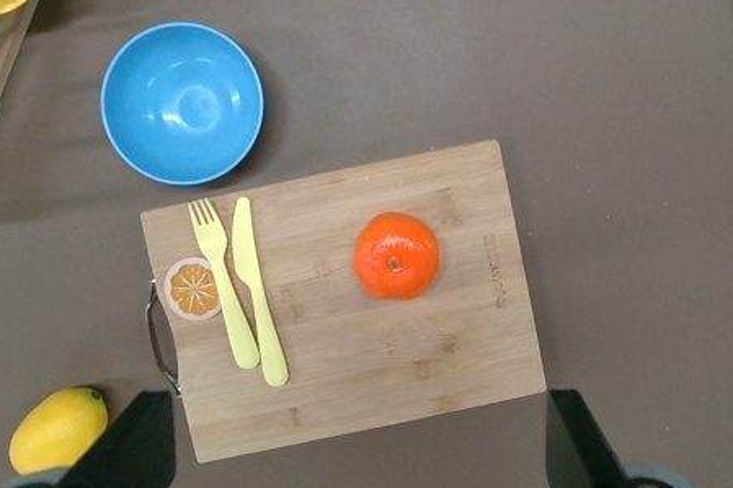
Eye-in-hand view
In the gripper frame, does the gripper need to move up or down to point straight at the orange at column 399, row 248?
Down

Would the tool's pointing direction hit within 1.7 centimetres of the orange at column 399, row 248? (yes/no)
No

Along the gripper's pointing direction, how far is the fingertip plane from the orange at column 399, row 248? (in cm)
34.7 centimetres

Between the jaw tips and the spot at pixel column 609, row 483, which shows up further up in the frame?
The jaw tips

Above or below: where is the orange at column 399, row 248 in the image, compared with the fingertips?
Above

